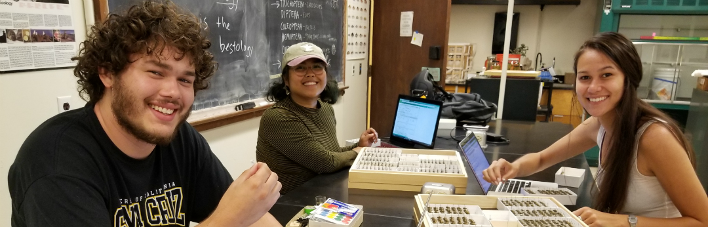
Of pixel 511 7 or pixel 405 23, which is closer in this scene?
pixel 511 7

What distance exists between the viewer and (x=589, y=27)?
231 inches

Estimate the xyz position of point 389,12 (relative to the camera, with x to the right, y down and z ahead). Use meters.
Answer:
(0.37, -1.03, 4.25)

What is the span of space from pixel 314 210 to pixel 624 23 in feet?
15.9

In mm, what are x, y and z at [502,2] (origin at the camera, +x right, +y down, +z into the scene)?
(2038, -1516, 5715)

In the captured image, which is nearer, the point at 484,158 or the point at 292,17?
the point at 484,158

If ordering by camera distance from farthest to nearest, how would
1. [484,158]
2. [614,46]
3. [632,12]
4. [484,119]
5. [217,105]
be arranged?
[632,12] > [484,119] > [217,105] > [484,158] > [614,46]

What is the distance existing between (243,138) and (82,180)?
1814 millimetres

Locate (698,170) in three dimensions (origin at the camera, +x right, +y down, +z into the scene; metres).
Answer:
(2.46, 0.41, 2.97)

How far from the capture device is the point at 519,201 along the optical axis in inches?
51.8

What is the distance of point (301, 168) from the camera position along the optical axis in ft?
6.07

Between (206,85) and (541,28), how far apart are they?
19.2 ft

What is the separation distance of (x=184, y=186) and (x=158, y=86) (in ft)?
1.12

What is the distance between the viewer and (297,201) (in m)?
1.43

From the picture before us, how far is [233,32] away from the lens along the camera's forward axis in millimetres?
2400

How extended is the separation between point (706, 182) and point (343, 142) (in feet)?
9.23

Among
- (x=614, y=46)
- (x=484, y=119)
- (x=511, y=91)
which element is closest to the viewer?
(x=614, y=46)

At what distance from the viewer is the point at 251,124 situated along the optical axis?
2.74 m

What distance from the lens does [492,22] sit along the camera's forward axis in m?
6.18

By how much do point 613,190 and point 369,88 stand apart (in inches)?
130

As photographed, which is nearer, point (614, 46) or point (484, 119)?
point (614, 46)

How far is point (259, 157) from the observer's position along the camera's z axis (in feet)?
6.44

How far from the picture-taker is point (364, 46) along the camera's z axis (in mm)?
4332
